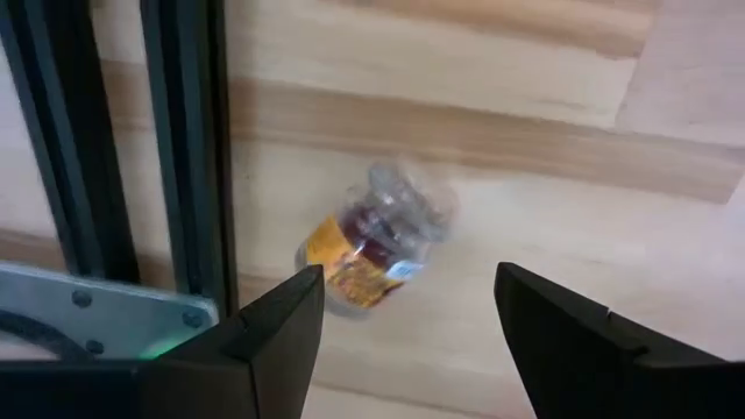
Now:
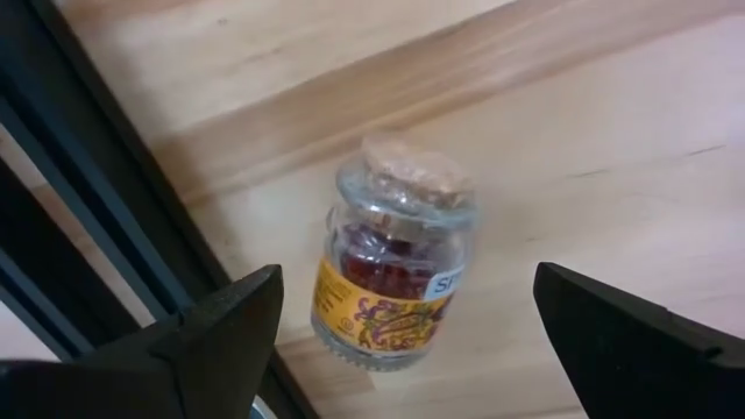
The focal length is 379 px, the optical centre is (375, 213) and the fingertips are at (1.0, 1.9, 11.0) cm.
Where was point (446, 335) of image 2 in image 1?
[383, 311]
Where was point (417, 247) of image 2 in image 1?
[400, 238]
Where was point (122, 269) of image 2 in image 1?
[164, 159]
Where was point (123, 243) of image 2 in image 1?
[178, 141]
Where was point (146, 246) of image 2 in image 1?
[196, 152]
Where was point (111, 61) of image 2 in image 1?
[238, 2]
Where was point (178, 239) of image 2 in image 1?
[216, 157]
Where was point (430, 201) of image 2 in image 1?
[424, 212]
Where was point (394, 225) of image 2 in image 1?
[393, 216]
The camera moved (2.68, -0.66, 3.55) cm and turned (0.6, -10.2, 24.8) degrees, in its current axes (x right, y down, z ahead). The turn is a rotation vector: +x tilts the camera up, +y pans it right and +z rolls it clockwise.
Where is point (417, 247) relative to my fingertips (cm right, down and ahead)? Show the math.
Same point in image 1: (400, 238)
Lens distortion: small
Without the rotation = (400, 238) rotated by (-0.6, 10.2, -24.8) degrees = (477, 215)
Parallax in x = 477 - 417 = 60 px
Pixels from centre = 477 - 375 = 102 px
Depth = (focal length × move right - pixels from centre × move ahead) / parallax = (379 × 2.68 - 102 × 3.55) / 60 = (1015.72 - 362.1) / 60 = 653.62 / 60 = 10.9 cm
Right of the camera = (x - centre x) × depth / focal length = (417 - 375) × 10.9 / 379 = 1.2 cm
Down from the camera = (y - centre y) × depth / focal length = (247 - 213) × 10.9 / 379 = 1.0 cm
From the fingertips = (right, down, depth) - fingertips = (1.2, 1.0, 10.9) - (1.0, 1.9, 11.0) = (0.2, -0.9, -0.1) cm
Is that point where the fingertips would close? yes
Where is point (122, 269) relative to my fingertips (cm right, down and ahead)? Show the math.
Same point in image 1: (164, 159)
Lens distortion: small
Without the rotation = (164, 159) rotated by (-0.6, 10.2, -24.8) degrees = (242, 239)
Parallax in x = 242 - 122 = 120 px
Pixels from centre = 242 - 375 = -133 px
Depth = (focal length × move right - pixels from centre × move ahead) / parallax = (379 × 2.68 - (-133) × 3.55) / 120 = (1015.72 - (-472.15)) / 120 = 1487.87 / 120 = 12.4 cm
Right of the camera = (x - centre x) × depth / focal length = (122 - 375) × 12.4 / 379 = -8.3 cm
Down from the camera = (y - centre y) × depth / focal length = (269 - 213) × 12.4 / 379 = 1.8 cm
From the fingertips = (right, down, depth) - fingertips = (-8.3, 1.8, 12.4) - (1.0, 1.9, 11.0) = (-9.3, -0.1, 1.4) cm
Is that point where the fingertips would close? no
